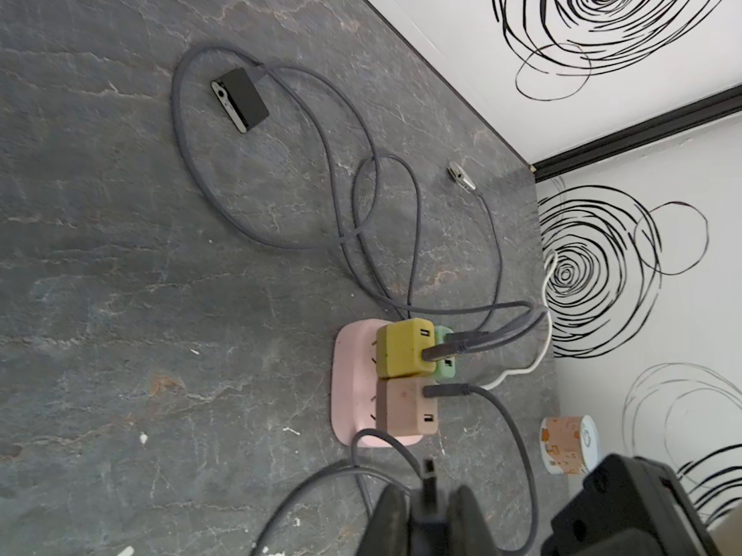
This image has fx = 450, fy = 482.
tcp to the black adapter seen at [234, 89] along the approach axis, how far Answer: 295 millimetres
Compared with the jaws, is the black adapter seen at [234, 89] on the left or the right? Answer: left
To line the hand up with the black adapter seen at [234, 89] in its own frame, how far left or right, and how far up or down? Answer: 148 millimetres to the left and 33 millimetres up
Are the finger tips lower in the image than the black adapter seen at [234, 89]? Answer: yes
